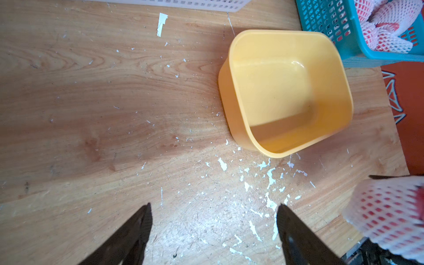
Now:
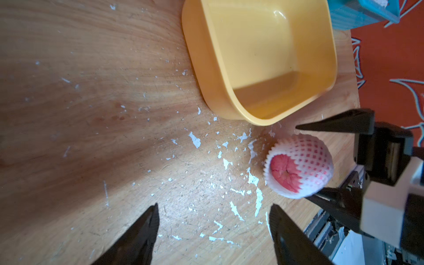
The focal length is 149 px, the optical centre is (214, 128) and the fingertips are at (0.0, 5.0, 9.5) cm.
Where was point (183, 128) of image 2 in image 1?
[214, 154]
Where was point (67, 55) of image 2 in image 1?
[151, 107]
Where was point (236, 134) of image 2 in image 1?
[256, 162]
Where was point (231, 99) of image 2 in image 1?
[249, 136]
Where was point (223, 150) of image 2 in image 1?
[244, 175]
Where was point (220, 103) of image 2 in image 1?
[242, 137]
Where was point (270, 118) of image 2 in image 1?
[282, 152]
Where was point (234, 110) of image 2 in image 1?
[251, 144]
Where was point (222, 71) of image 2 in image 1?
[243, 115]
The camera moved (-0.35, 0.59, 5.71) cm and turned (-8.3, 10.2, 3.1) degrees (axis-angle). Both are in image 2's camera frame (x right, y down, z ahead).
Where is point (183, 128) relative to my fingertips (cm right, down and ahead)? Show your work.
Same point in image 1: (214, 154)
Lens distortion: small
With the camera's turn undone = (214, 154) rotated by (8.3, -10.2, -3.1) degrees = (188, 133)
Parallax in x = 188 − 183 = 5 px, too small to triangulate
Depth ≈ 16.7 cm
Right of the camera = (x − centre x) × depth / focal length = (183 − 214) × 16.7 / 149 = -3.5 cm
Down from the camera = (y − centre y) × depth / focal length = (128 − 128) × 16.7 / 149 = 0.0 cm
From the fingertips = (right, down, depth) − fingertips = (-3.5, 0.0, 16.7) − (0.0, 5.0, 9.5) = (-3.5, -5.0, 7.2) cm
Between the fingers? no
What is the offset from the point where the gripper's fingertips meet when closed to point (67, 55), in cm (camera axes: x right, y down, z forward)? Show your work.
Same point in image 1: (151, 107)
Lens distortion: small
With the camera's turn undone = (151, 107) rotated by (8.3, -10.2, -3.1) degrees = (112, 86)
Parallax in x = 112 − 67 = 45 px
Pixels from centre = 112 − 214 = -102 px
Depth = (focal length × move right − pixels from centre × move ahead) / parallax = (149 × (-0.35) − (-102) × 5.71) / 45 = (-52.15 − (-582.42)) / 45 = 530.27 / 45 = 11.8 cm
Right of the camera ≈ -11.7 cm
Down from the camera ≈ -5.4 cm
From the fingertips = (right, down, depth) − fingertips = (-11.7, -5.4, 11.8) − (0.0, 5.0, 9.5) = (-11.7, -10.4, 2.3) cm
Between the fingers? no
